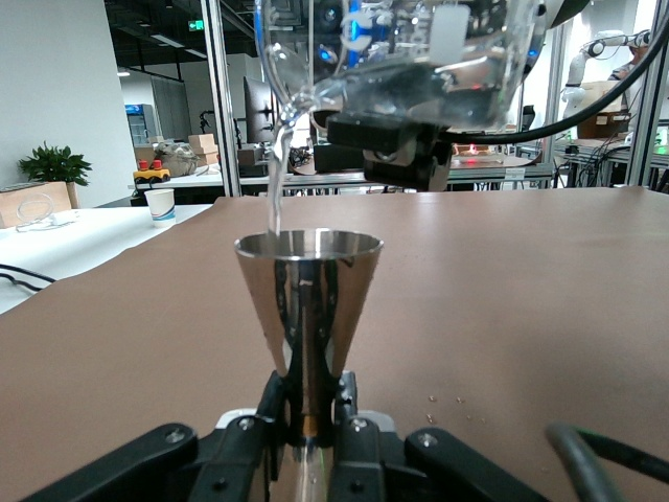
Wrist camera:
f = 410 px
[request] How far is the surface at [540, 363] from where the picture was taken?
[reply] 13.6 inches.
[request] From the camera, how far is the surface at [202, 448]?
[reply] 4.5 inches.
[request] Please determine whether the surface at [457, 363] is closer to the camera than the silvery hourglass-shaped metal measuring cup @ [305, 303]. Answer yes or no.
[reply] No.
[request] Looking at this photo, is the surface at [86, 428] farther from the camera than the surface at [95, 354]? Answer yes or no.
[reply] No.
[request] Please report the distance between the lens and the surface at [585, 228].
[reply] 29.4 inches.
